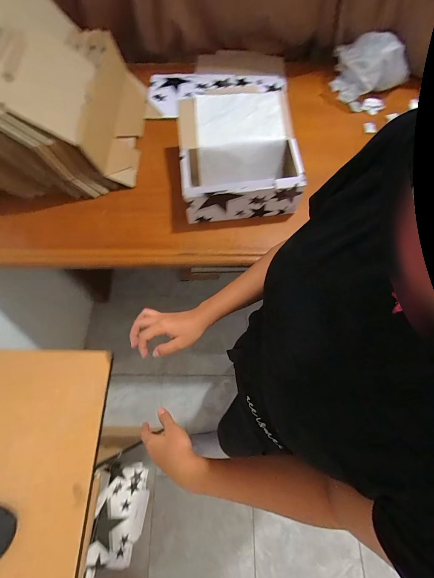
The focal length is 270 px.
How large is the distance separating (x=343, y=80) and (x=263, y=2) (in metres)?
0.48

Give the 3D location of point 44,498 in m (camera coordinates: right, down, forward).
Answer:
(-0.337, 0.411, 0.531)

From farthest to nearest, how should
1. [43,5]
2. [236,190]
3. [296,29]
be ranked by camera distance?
[296,29] > [43,5] > [236,190]

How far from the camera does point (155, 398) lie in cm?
124.5

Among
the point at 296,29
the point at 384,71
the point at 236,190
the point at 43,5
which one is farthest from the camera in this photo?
the point at 296,29

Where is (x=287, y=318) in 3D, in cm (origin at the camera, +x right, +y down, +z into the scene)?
(13.0, 5.5, 49.8)

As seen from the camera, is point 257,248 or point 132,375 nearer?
point 257,248

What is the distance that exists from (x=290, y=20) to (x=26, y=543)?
71.12 inches

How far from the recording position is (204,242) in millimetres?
685

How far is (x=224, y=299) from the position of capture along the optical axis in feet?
1.57

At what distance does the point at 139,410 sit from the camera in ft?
4.00

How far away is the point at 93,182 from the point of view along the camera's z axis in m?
0.71

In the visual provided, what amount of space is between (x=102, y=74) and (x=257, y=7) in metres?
0.75

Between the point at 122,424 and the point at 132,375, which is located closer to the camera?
the point at 122,424

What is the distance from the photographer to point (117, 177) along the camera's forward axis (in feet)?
2.40

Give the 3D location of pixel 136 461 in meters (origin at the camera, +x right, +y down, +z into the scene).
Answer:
(-0.290, 0.622, 0.972)

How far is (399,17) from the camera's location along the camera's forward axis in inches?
31.43

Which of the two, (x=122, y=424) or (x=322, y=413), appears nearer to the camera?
(x=322, y=413)

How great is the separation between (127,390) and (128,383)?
3.6 centimetres

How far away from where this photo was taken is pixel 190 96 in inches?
35.54

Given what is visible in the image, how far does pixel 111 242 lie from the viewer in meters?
0.69

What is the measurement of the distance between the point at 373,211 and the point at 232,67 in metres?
0.94

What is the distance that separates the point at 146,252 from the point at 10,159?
15.65 inches
